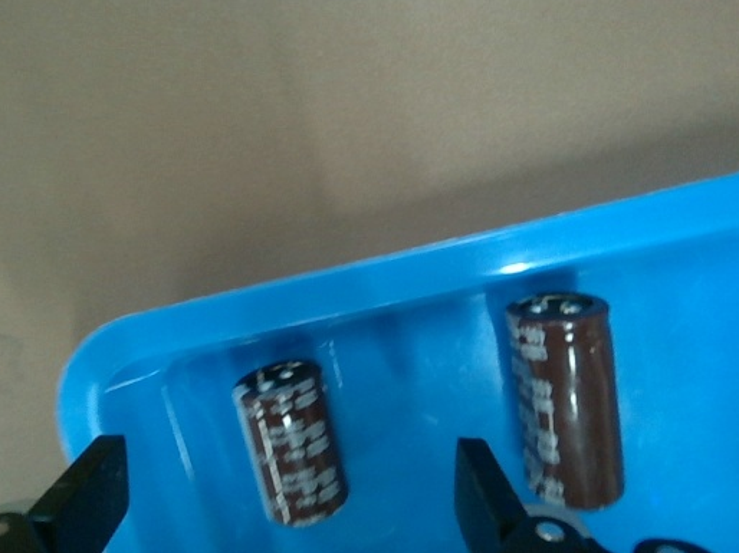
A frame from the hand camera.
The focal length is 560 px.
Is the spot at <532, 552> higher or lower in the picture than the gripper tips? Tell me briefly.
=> In the picture, the spot at <532, 552> appears lower than the gripper tips.
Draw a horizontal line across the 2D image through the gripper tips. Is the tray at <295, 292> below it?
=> No.
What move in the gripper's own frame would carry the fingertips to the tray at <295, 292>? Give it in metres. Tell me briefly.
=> 0.001 m to the right, 0.052 m up and 0.002 m forward from the fingertips.
